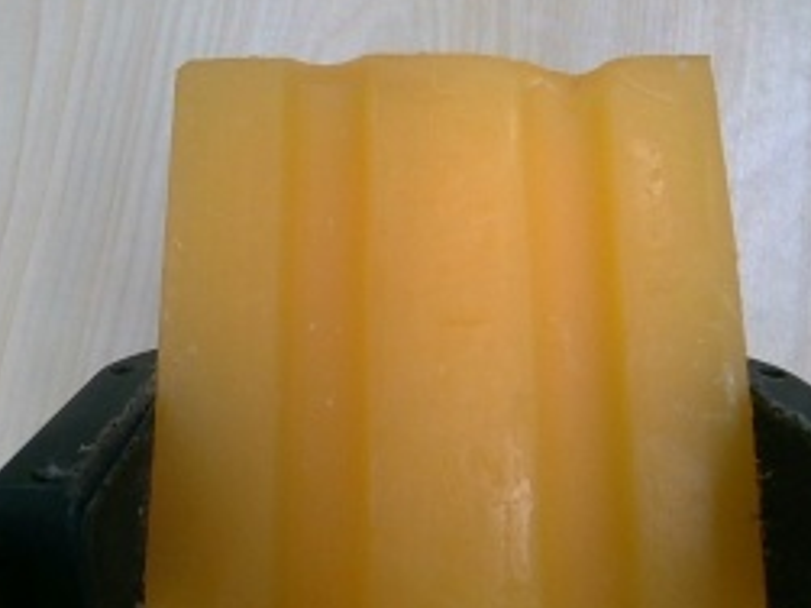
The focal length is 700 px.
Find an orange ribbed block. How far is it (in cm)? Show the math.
Location: (450, 360)
Edges: (159, 394), (747, 394)
Apparent size = 747 - 159 = 588 px
True size ≈ 6.6 cm
Depth = focal length · true size / apparent size = 700 · 6.6 / 588 = 7.9 cm
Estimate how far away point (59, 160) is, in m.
0.23
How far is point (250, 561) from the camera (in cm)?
7.6
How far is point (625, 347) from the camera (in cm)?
7.8
